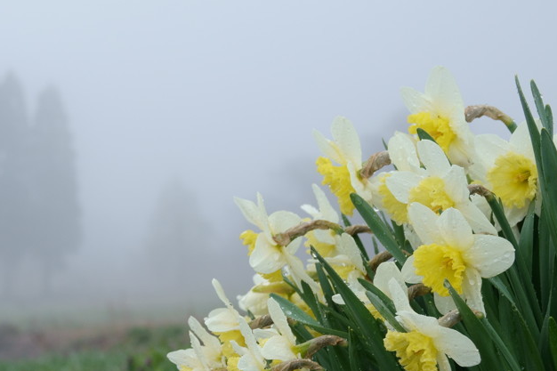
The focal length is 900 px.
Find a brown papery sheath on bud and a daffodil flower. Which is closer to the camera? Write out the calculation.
Brown papery sheath on bud: pixel (305, 230), depth ≈ 68.3 cm
Daffodil flower: pixel (428, 346), depth ≈ 56.0 cm
Depths: 56.0 < 68.3
Closer: daffodil flower
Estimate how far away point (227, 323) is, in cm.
69.2
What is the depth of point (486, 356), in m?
0.58
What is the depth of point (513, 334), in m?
0.61
